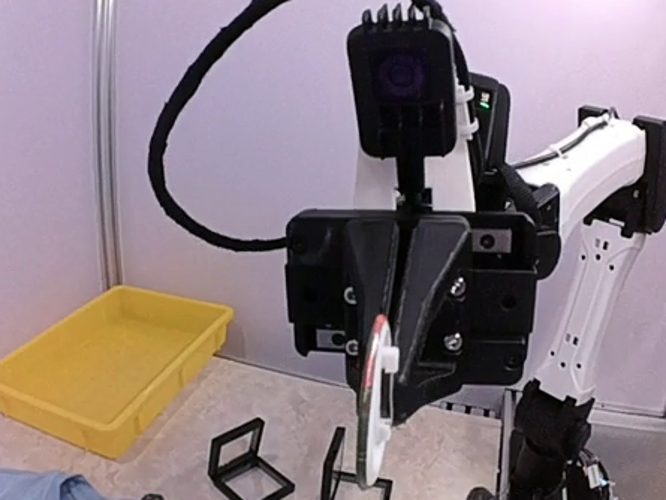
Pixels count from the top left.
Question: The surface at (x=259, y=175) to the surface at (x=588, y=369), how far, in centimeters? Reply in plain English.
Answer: distance from the surface at (x=259, y=175) to the surface at (x=588, y=369) is roughly 55.3 cm

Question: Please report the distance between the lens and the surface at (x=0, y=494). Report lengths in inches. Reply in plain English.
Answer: The distance from the camera to the surface at (x=0, y=494) is 18.9 in.

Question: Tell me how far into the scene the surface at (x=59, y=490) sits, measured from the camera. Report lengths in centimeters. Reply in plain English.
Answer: The surface at (x=59, y=490) appears at a camera distance of 49.5 cm.

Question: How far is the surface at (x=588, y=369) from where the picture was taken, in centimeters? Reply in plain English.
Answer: From the viewpoint of this photo, the surface at (x=588, y=369) is 50.1 cm away.

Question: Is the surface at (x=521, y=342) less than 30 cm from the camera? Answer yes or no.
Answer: yes

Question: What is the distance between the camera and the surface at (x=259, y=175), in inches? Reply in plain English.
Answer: The surface at (x=259, y=175) sits 32.3 in from the camera.

